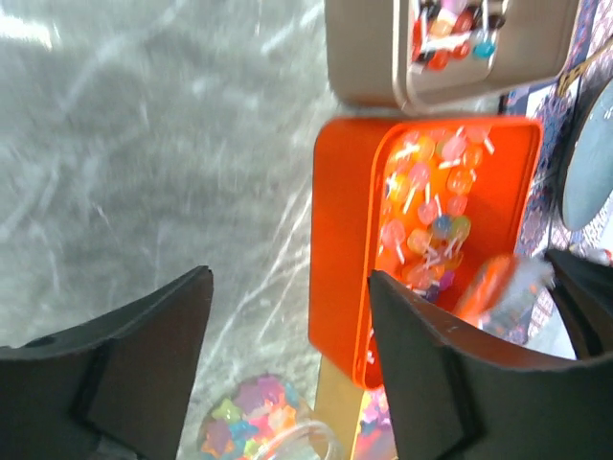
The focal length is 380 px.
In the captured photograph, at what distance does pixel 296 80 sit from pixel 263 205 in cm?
7.5

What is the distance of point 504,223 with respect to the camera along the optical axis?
0.334 m

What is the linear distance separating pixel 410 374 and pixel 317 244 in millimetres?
169

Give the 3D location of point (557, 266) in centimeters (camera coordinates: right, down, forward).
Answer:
(19.1, 2.6, 28.0)

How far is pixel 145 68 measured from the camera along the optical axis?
0.168m

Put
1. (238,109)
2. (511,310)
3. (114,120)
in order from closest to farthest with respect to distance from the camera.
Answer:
(114,120)
(238,109)
(511,310)

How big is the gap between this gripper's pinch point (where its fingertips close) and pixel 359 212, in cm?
8.2

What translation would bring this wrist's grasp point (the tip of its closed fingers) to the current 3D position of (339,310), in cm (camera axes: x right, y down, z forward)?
(2.9, 3.5, 10.3)

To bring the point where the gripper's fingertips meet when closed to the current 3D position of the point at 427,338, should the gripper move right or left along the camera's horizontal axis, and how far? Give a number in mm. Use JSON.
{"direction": "right", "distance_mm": 32}

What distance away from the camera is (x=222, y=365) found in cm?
25.3

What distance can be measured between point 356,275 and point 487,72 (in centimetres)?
22.0

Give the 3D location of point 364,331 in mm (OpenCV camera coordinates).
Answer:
(38, 63, 239)

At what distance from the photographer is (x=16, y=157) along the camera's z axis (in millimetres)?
151

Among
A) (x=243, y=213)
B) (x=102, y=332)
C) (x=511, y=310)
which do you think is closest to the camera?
(x=102, y=332)

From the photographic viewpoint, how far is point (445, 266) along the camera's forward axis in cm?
36.9

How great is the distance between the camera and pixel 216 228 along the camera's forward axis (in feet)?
0.709

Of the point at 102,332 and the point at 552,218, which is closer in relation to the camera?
the point at 102,332

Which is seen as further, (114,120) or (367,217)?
(367,217)

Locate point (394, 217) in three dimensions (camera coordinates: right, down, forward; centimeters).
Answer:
(7.1, -1.2, 29.8)

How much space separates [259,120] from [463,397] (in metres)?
0.181

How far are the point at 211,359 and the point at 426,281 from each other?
0.694 feet

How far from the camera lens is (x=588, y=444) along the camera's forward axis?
3.9 cm

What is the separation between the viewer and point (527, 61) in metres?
0.296

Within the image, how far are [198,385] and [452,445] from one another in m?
0.211

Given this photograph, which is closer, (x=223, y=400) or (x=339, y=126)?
(x=339, y=126)

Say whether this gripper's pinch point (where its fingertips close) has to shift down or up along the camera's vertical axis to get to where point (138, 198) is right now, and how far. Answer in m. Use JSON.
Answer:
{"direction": "up", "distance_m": 0.034}

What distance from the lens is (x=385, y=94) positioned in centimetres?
19.9
